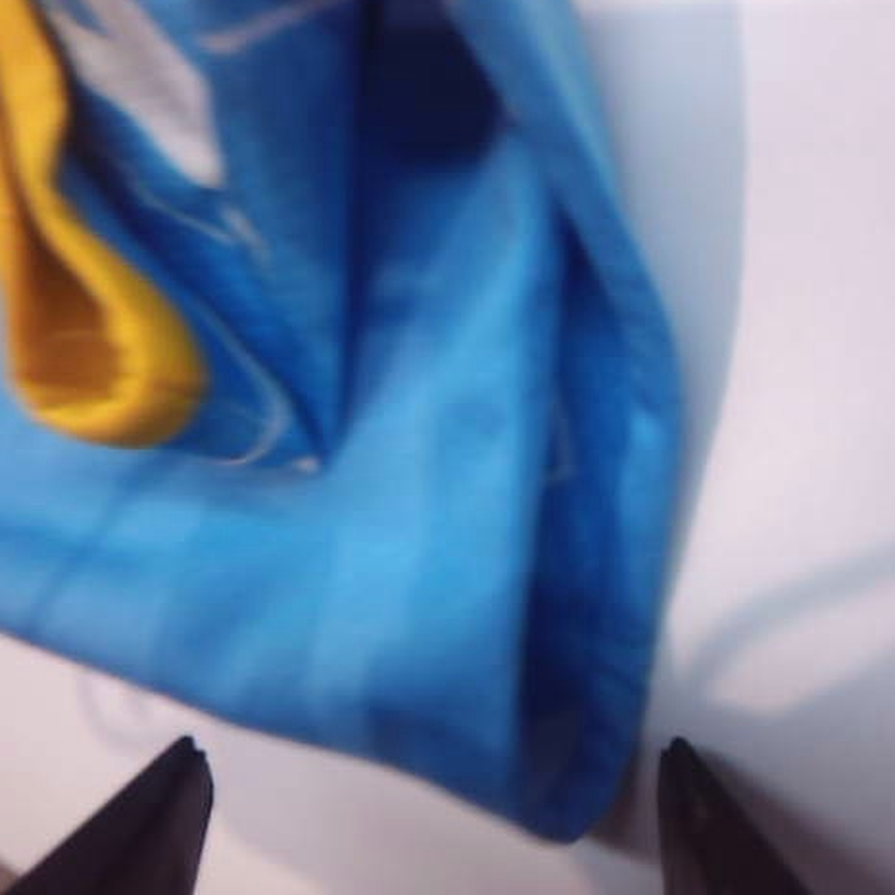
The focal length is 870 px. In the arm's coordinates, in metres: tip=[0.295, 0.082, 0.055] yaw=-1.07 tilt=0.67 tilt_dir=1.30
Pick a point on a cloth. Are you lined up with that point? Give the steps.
Cloth: pixel (377, 202)
Going straight down, the gripper lands at: (514, 716)
Gap right in the image ≈ -0.027 m
Gap up in the image ≈ 0.066 m
Image right, in the arm's axes = (cos(yaw), sin(yaw)) = (cos(-1.07), sin(-1.07)) = (0.480, -0.877)
Image up, in the arm's axes = (-sin(yaw), cos(yaw)) = (0.877, 0.480)
Move = gap right · image right + gap up · image up = -0.027 · (0.480, -0.877) + 0.066 · (0.877, 0.480) = (0.045, 0.055) m
Goal = tip + move = (0.295, 0.082) + (0.045, 0.055) = (0.340, 0.137) m
Length of the move = √(0.045² + 0.055²) = 0.071 m
Lined up (within 0.02 m)? 0.071 ≥ 0.02, so no
